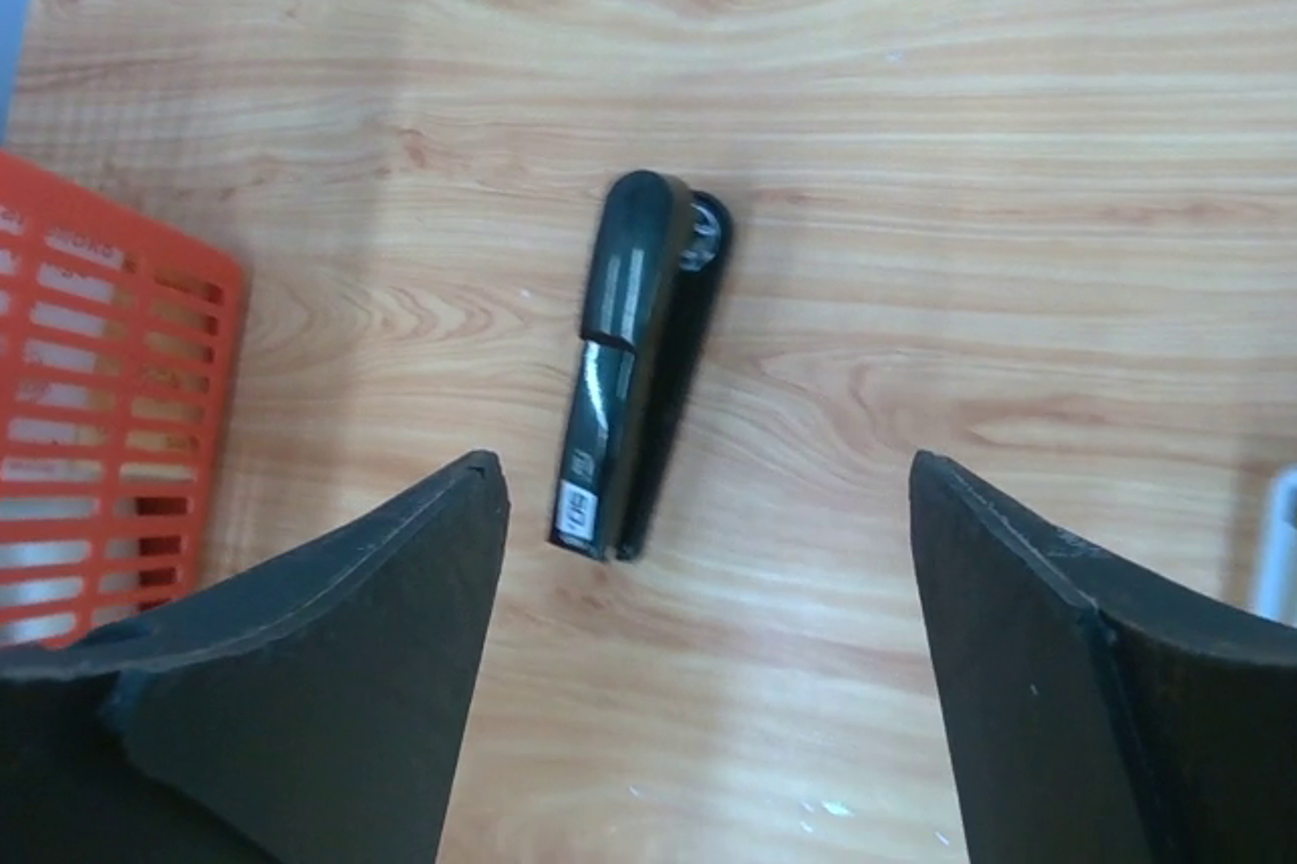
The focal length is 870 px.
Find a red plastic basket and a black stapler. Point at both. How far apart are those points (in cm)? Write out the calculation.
Red plastic basket: pixel (53, 311), depth ≈ 32.8 cm
Black stapler: pixel (663, 234), depth ≈ 30.5 cm
Gap across the image ≈ 23.7 cm
Depth gap = 32.8 - 30.5 = 2.3 cm
Straight-line distance = √(gap across the image² + depth gap²) = √(23.7² + 2.3²) = 23.8 cm
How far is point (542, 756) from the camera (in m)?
0.355
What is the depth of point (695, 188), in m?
0.363
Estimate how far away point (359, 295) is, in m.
0.410
